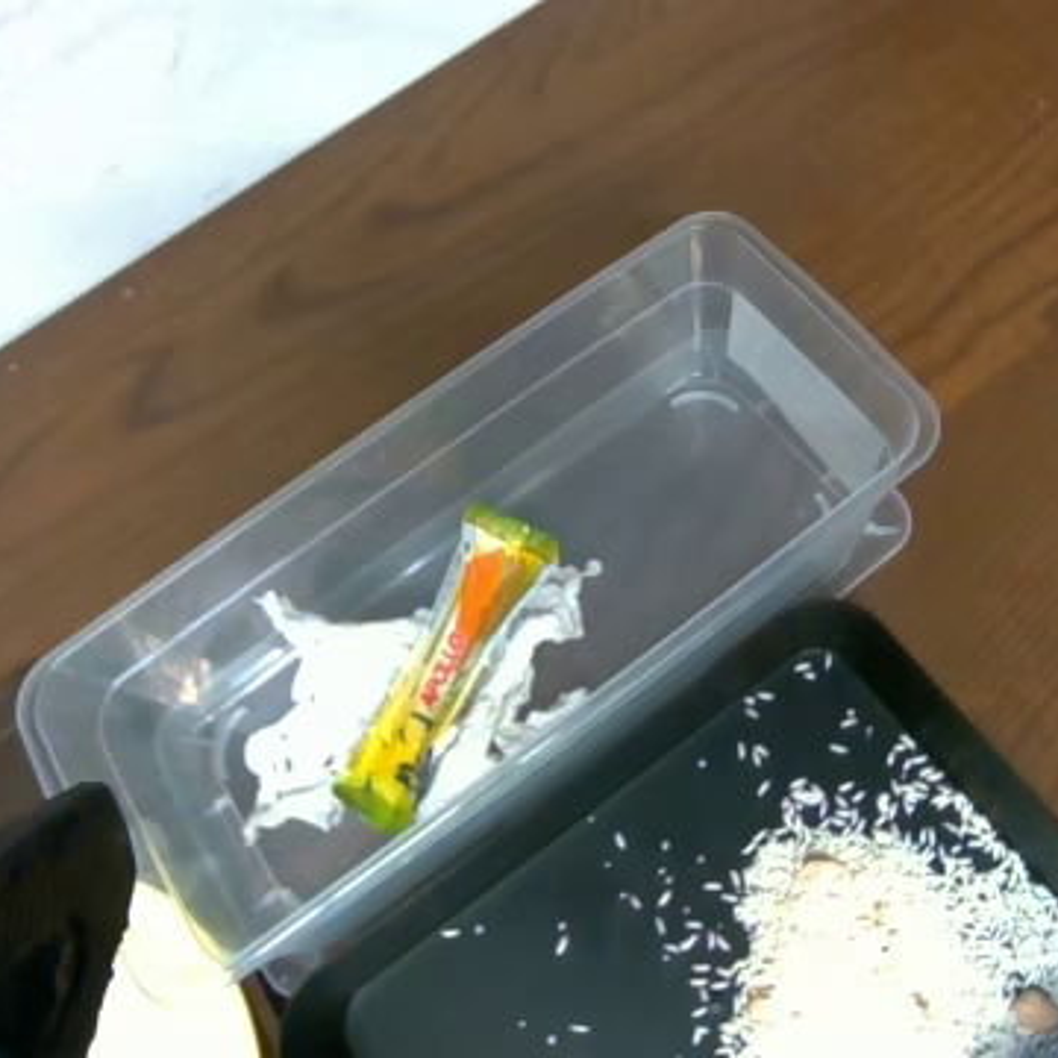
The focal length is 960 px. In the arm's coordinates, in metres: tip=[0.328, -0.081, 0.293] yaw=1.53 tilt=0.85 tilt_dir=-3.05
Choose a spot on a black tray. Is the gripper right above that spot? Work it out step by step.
Black tray: at (456, 971)
Going straight down, the gripper lands at: (709, 929)
Offset right in the image: about -0.098 m
Offset up in the image: about -0.016 m
Image right, in the arm's axes = (cos(yaw), sin(yaw)) = (cos(1.53), sin(1.53)) = (0.041, 0.999)
Image up, in the arm's axes = (-sin(yaw), cos(yaw)) = (-0.999, 0.041)
Move = offset right * image right + offset up * image up = -0.098 * (0.041, 0.999) + (-0.016) * (-0.999, 0.041) = (0.012, -0.099) m
Target = tip + move = (0.328, -0.081) + (0.012, -0.099) = (0.340, -0.180) m
Length of the move = sqrt(0.012^2 + (-0.099)^2) = 0.100 m
Lined up (within 0.02 m)? 0.100 >= 0.02, so no
